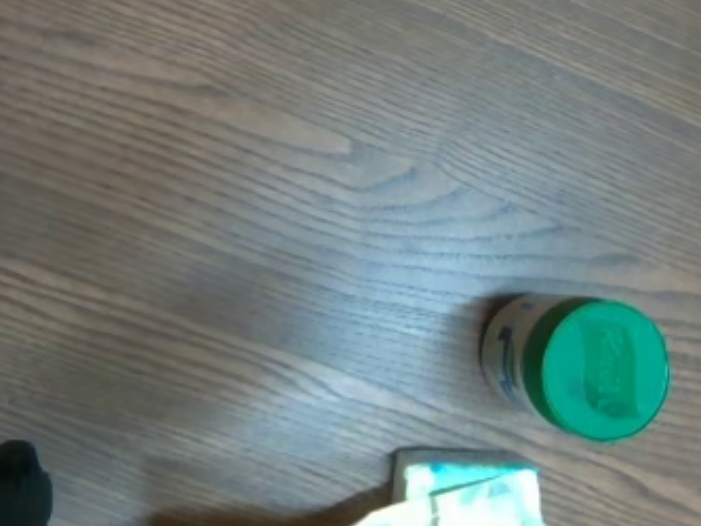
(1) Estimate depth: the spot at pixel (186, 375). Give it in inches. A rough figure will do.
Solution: 14 in
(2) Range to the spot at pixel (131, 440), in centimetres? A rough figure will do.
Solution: 36 cm
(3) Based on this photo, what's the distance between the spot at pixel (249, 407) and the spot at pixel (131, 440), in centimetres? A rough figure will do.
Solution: 6 cm
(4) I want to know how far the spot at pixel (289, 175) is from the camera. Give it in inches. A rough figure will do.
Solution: 15 in
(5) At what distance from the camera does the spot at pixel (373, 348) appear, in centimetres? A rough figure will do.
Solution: 38 cm
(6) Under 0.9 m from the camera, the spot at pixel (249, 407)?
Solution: yes
